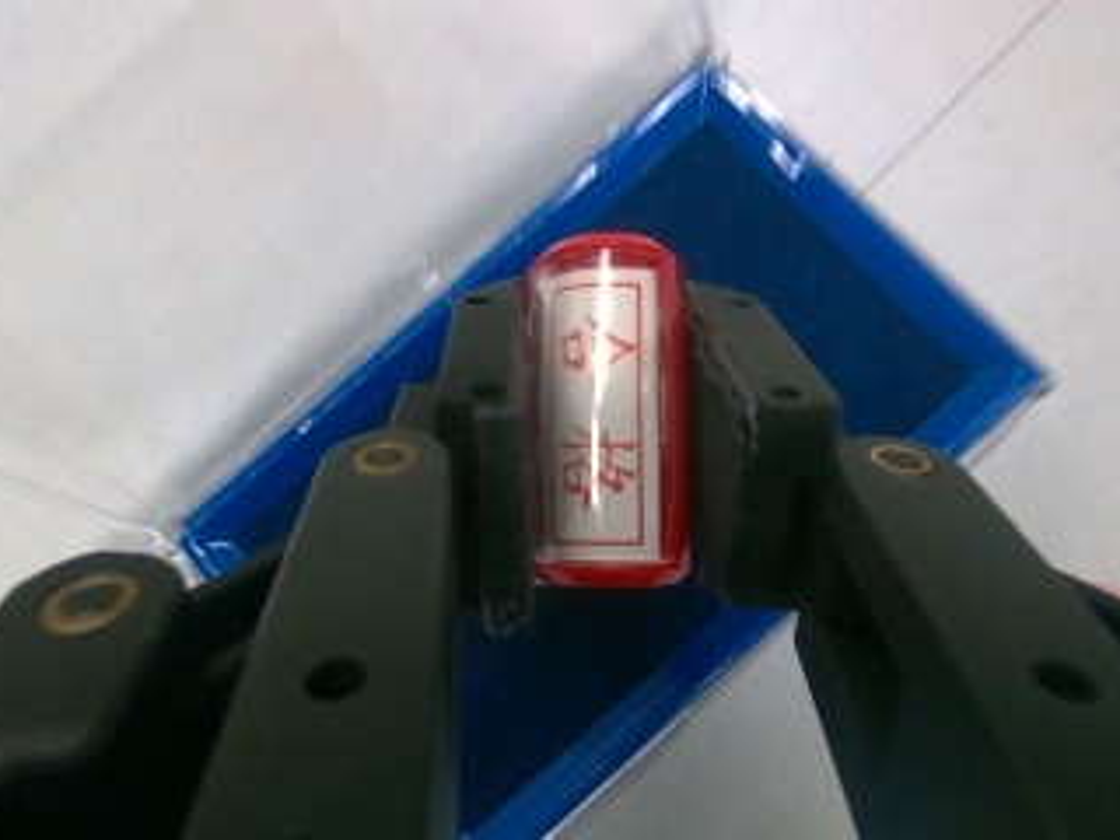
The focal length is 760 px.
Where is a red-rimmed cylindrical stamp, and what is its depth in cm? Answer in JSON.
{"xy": [603, 288], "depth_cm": 10.4}
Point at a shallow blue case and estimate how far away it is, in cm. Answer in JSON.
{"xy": [705, 183], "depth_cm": 13.9}
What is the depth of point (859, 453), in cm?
8.2
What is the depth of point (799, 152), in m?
0.136
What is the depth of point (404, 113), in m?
0.162
